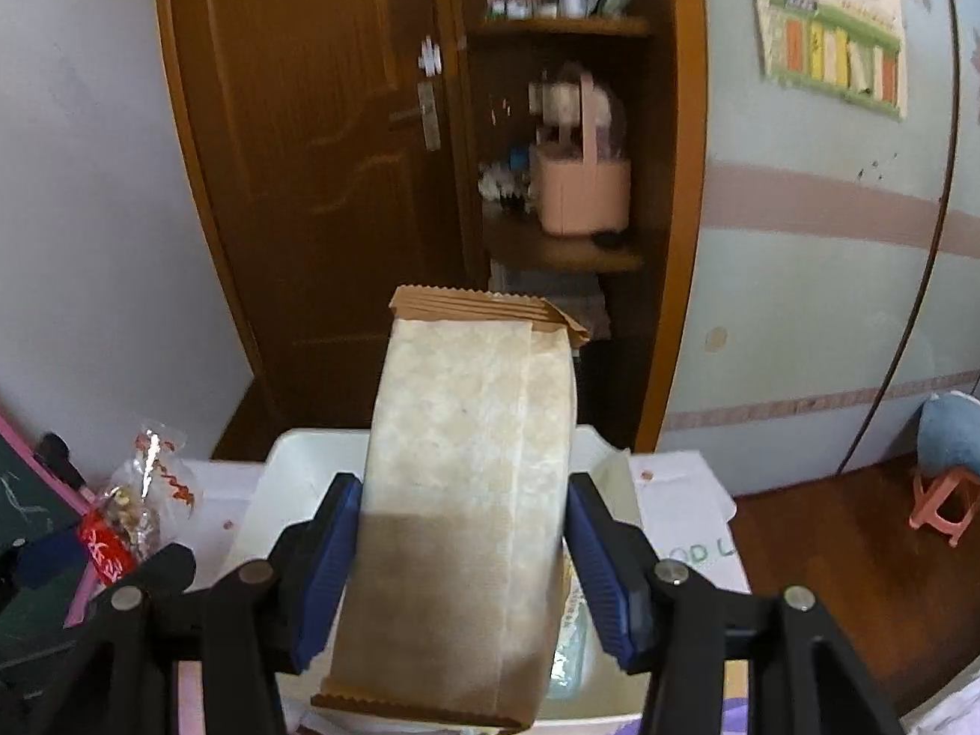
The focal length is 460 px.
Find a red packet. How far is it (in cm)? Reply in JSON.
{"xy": [123, 512], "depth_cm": 12.8}
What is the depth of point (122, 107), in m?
0.849
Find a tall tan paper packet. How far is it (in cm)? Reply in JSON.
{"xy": [467, 417], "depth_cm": 12.0}
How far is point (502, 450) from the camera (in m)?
0.116
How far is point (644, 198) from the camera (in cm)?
73.7
